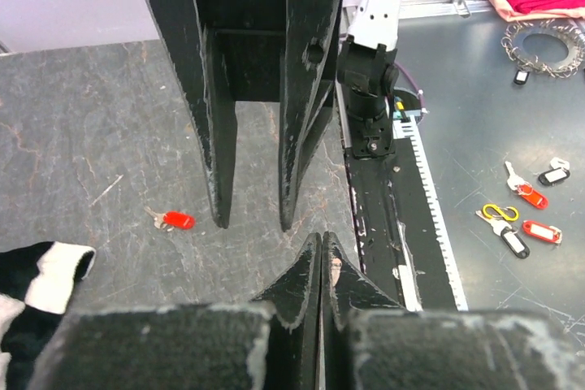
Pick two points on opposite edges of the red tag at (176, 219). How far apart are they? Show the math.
Actual size ≈ 4.8 cm
Endpoints: (164, 216), (194, 224)
Size in the image = sqrt((194 - 164)^2 + (224 - 216)^2) = 31 px
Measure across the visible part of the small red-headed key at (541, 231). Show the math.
Actual size ≈ 5.4 cm
Endpoints: (522, 226), (561, 237)
Size in the image = sqrt((561 - 522)^2 + (237 - 226)^2) = 41 px
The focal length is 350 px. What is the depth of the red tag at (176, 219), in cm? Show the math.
Depth = focal length * actual size / size in the image = 350 * 4.8 / 31 = 54.2 cm
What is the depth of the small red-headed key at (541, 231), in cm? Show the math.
Depth = focal length * actual size / size in the image = 350 * 5.4 / 41 = 46.1 cm
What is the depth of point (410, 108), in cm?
62.4
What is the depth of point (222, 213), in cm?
16.2
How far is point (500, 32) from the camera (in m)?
0.717
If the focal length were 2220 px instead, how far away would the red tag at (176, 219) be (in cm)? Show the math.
Depth = focal length * actual size / size in the image = 2220 * 4.8 / 31 = 343.7 cm
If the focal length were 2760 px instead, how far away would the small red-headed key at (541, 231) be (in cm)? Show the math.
Depth = focal length * actual size / size in the image = 2760 * 5.4 / 41 = 363.5 cm
